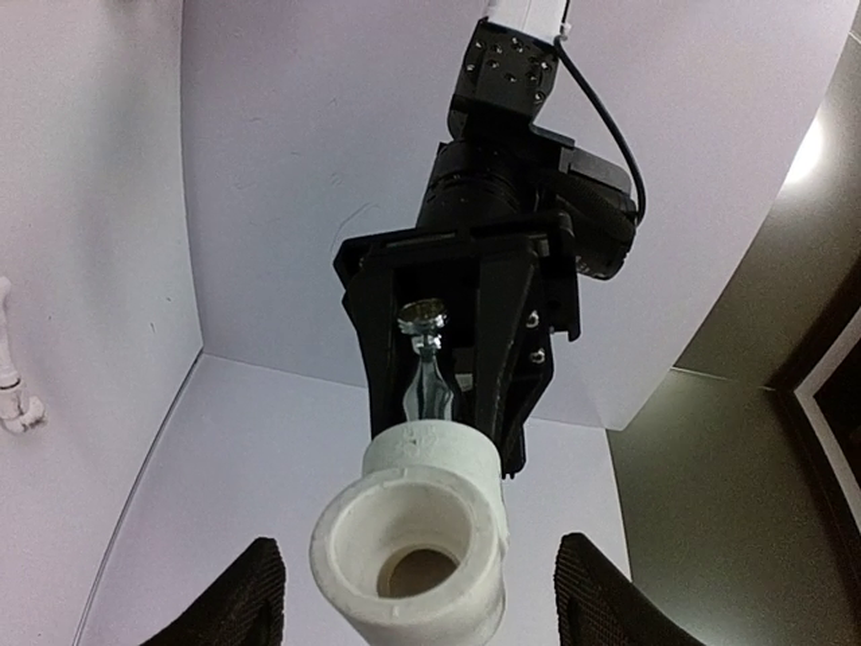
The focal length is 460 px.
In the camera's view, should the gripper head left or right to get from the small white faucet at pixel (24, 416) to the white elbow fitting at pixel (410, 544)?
right
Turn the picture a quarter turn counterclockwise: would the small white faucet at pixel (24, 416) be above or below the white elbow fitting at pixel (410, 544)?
below
